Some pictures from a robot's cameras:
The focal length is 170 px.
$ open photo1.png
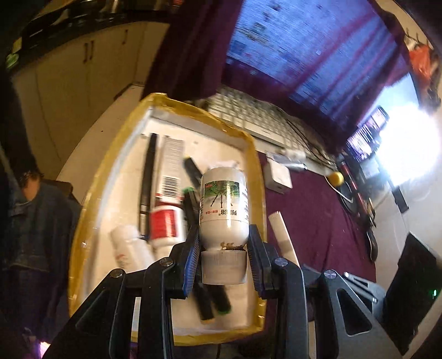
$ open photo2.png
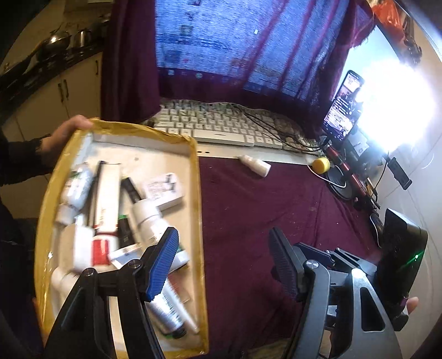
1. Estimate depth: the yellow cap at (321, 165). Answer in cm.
37.0 cm
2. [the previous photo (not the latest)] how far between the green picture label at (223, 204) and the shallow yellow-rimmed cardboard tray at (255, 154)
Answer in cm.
17.4 cm
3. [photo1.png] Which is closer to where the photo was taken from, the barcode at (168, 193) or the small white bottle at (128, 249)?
the small white bottle
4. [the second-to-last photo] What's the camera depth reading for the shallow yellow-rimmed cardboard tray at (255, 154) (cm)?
25.9 cm
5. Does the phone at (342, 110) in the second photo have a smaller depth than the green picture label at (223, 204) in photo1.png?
no
